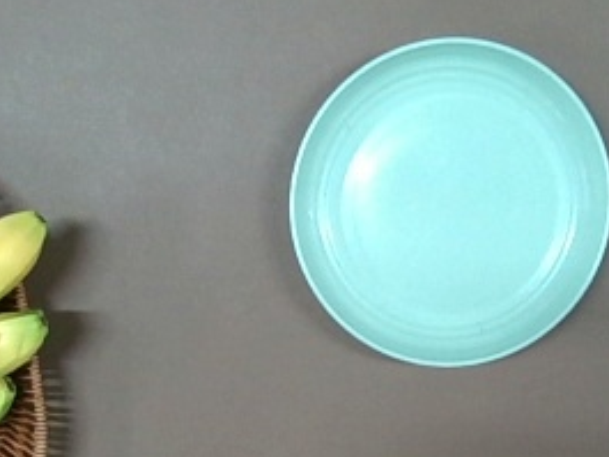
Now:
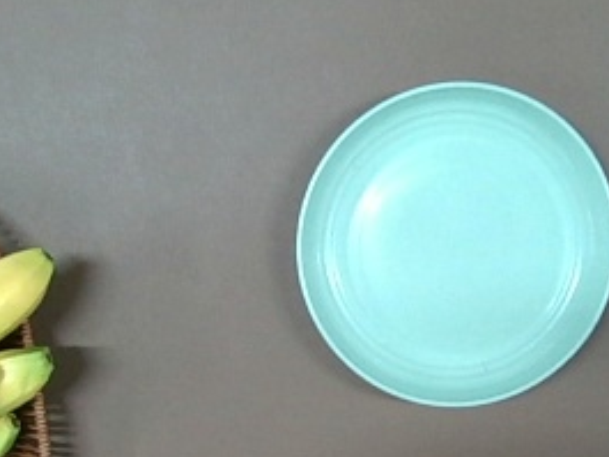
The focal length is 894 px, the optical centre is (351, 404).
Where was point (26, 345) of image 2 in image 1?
[20, 308]
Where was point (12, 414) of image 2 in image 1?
[8, 378]
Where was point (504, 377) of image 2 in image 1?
[499, 337]
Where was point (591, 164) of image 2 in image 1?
[585, 119]
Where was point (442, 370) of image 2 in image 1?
[437, 331]
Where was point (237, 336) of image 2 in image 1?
[232, 298]
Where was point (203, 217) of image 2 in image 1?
[196, 178]
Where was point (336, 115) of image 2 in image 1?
[328, 74]
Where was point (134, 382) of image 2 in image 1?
[129, 346]
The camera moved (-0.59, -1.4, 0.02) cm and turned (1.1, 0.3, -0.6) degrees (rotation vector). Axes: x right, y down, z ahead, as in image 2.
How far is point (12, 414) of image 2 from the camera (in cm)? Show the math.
In image 1: (8, 378)
Lens distortion: small
Without the rotation = (8, 378) rotated by (-1.1, -0.3, 0.6) degrees = (3, 392)
Shift in y = 392 - 414 = -22 px
Pixels from centre = 392 - 404 = -12 px
Depth = (focal length × move down - pixels from centre × move ahead) / shift = (894 × (-1.4) - (-12) × 0.02) / (-22) = (-1251.6 - (-0.24)) / (-22) = -1251.36 / (-22) = 56.9 cm
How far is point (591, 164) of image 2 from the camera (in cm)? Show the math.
In image 1: (585, 119)
Lens distortion: small
Without the rotation = (585, 119) rotated by (-1.1, -0.3, 0.6) degrees = (582, 141)
Shift in y = 141 - 164 = -23 px
Pixels from centre = 141 - 404 = -263 px
Depth = (focal length × move down - pixels from centre × move ahead) / shift = (894 × (-1.4) - (-263) × 0.02) / (-23) = (-1251.6 - (-5.26)) / (-23) = -1246.34 / (-23) = 54.2 cm
